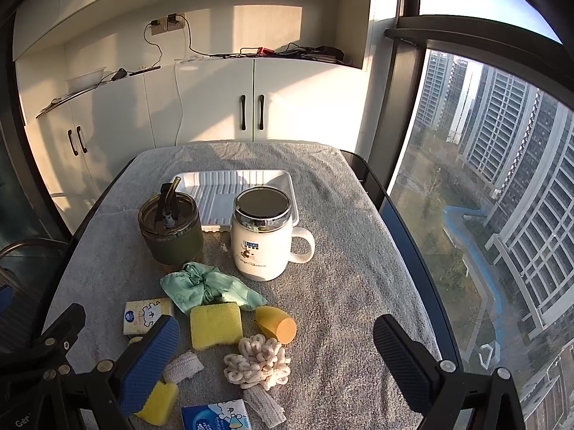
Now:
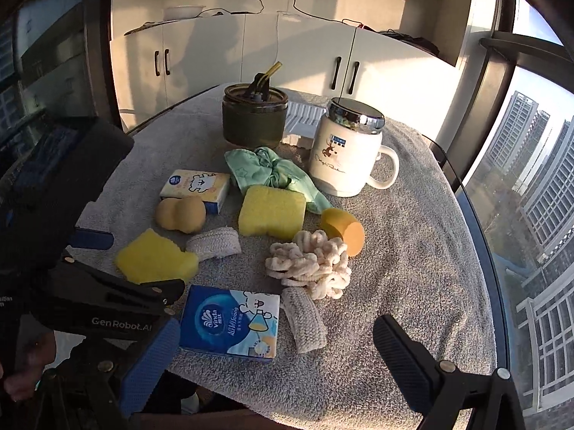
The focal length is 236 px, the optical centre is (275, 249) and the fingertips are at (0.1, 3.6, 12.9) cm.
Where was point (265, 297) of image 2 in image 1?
[233, 403]
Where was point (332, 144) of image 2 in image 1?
[247, 248]
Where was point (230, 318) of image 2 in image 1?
[216, 425]
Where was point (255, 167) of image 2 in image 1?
[189, 290]
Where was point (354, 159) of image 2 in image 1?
[270, 254]
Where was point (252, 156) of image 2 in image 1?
[183, 277]
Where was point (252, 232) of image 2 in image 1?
[206, 348]
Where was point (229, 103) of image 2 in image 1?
[147, 235]
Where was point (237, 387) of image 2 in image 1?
out of view
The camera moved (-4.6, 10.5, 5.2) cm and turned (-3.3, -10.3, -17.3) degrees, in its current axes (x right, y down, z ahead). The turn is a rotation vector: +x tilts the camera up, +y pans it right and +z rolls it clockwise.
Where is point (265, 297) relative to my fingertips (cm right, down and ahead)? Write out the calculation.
In image 1: (233, 403)
Lens distortion: too large to triangulate
Depth ≈ 18.4 cm
Right of the camera = (x − centre x) × depth ÷ focal length = (265 − 275) × 18.4 ÷ 236 = -0.8 cm
Down from the camera = (y − centre y) × depth ÷ focal length = (297 − 249) × 18.4 ÷ 236 = 3.7 cm
Offset = (right, down, depth) − fingertips = (-0.8, 3.7, 18.4) − (0.1, 3.6, 12.9) = (-0.9, 0.1, 5.5) cm
Between the fingers? no
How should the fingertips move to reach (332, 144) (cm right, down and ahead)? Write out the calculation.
In image 1: (247, 248)
Lens distortion: too large to triangulate
Depth ≈ 25.7 cm
Right of the camera ≈ 6.9 cm
Down from the camera ≈ -12.7 cm
Offset = (right, down, depth) − fingertips = (6.9, -12.7, 25.7) − (0.1, 3.6, 12.9) = (6.8, -16.3, 12.8) cm
Between the fingers? no
